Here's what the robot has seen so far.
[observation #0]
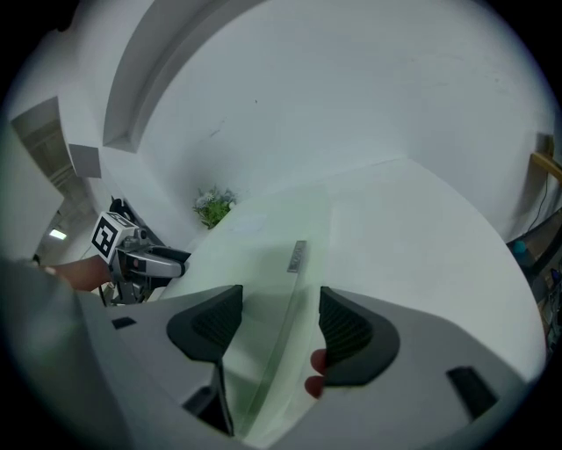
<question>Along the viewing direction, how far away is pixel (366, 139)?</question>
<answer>288 mm</answer>
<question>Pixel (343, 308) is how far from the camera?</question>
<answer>61 mm</answer>
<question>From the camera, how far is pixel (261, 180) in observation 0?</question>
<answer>446 mm</answer>
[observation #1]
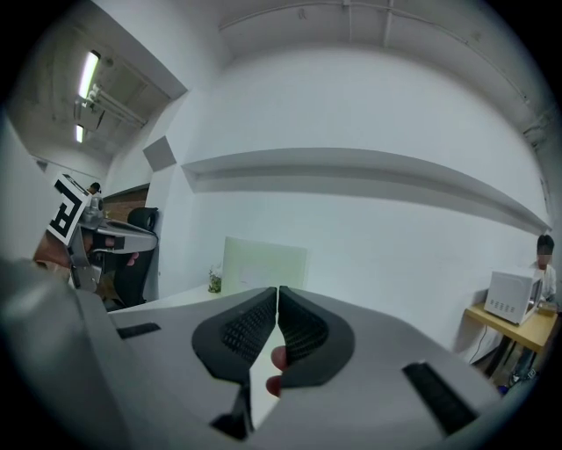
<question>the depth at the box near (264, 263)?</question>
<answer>310 mm</answer>
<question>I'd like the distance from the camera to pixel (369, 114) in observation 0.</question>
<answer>244 mm</answer>
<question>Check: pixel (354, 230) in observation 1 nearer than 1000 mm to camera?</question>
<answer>Yes</answer>
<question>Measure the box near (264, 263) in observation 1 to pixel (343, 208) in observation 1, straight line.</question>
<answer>484 mm</answer>
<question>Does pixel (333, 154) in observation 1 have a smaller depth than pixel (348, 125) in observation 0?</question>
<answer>No</answer>
